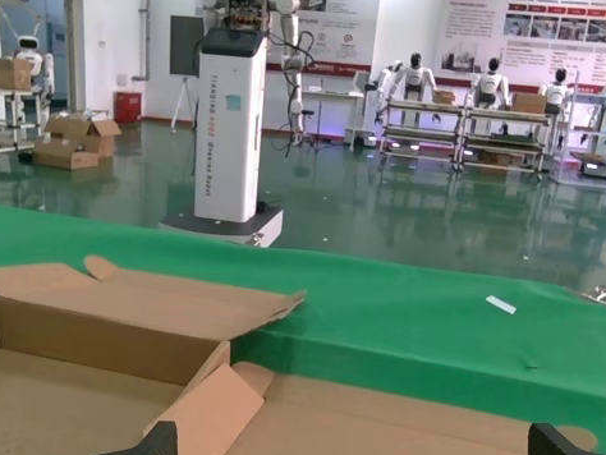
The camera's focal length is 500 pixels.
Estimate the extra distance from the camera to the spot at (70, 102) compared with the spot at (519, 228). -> 2.39 m
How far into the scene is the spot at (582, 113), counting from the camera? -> 5.73 m
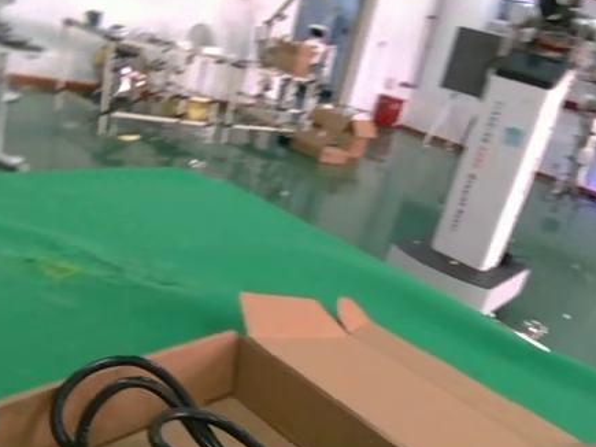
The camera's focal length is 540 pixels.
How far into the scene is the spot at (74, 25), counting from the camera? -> 4.41 m
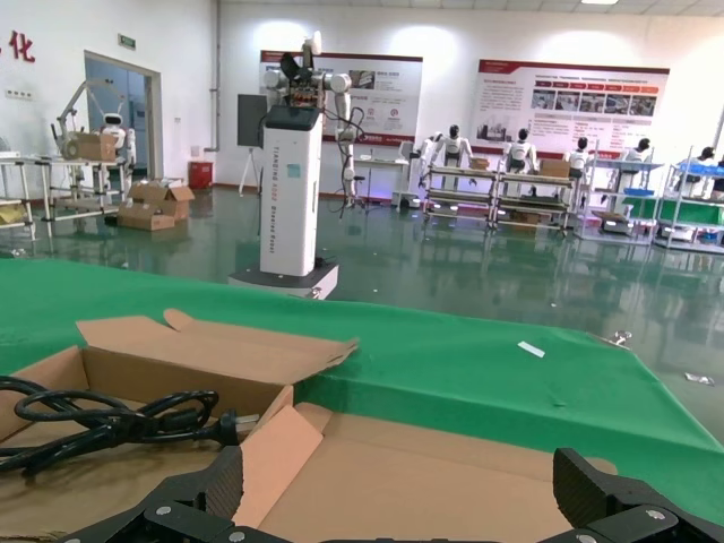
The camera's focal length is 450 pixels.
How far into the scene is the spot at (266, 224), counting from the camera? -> 2.60 m
